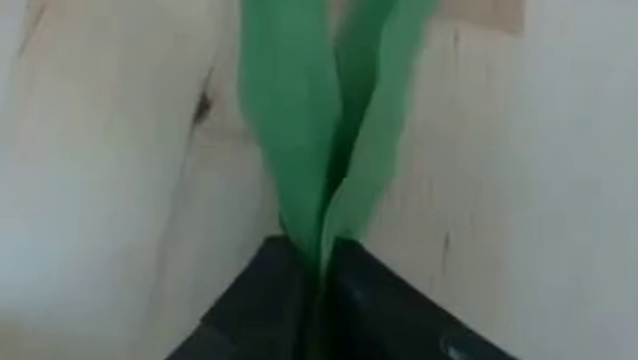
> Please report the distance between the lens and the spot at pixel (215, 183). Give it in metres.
Approx. 0.108 metres.
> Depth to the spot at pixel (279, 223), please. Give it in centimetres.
Approx. 10.9 centimetres.
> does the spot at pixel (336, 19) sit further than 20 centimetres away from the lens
No.
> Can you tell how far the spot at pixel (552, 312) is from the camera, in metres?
Approx. 0.118 metres.
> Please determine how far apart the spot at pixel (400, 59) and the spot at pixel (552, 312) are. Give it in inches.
Approx. 2.0 inches.
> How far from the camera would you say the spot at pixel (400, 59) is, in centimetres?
Approx. 11.5 centimetres.
